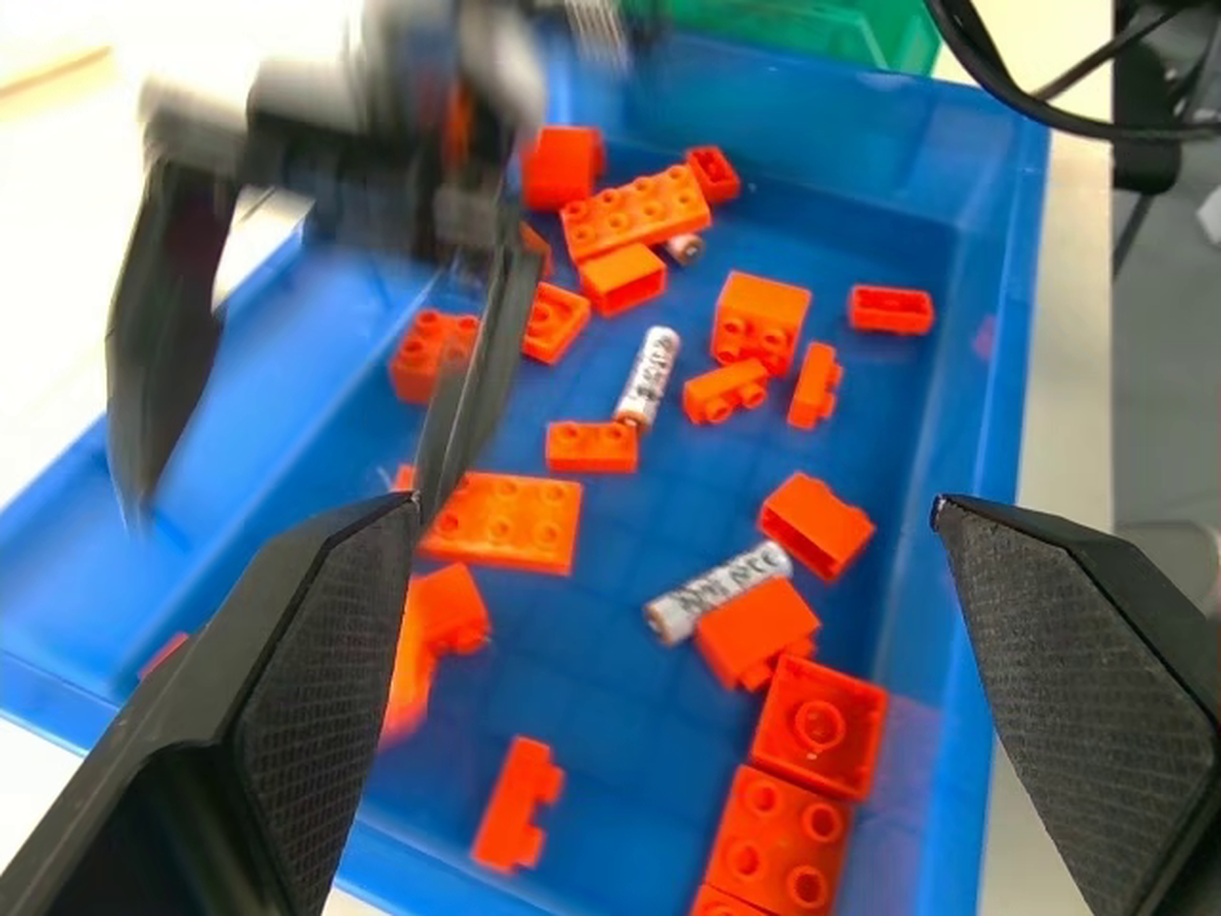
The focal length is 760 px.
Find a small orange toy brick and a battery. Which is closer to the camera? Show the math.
Small orange toy brick: at (735, 386), depth: about 26.4 cm
Battery: at (672, 615), depth: about 21.4 cm
Compare the depths: 21.4 < 26.4
Answer: battery
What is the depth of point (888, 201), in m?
0.341
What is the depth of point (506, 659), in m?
0.216
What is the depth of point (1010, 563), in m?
0.086
